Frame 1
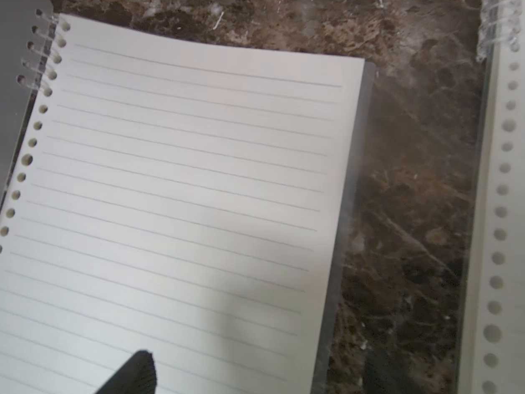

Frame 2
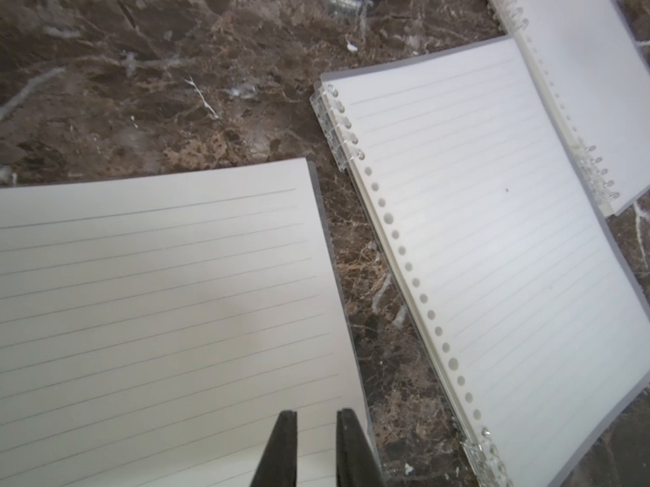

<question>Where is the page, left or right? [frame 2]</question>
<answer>right</answer>
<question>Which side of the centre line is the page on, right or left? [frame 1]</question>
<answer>left</answer>
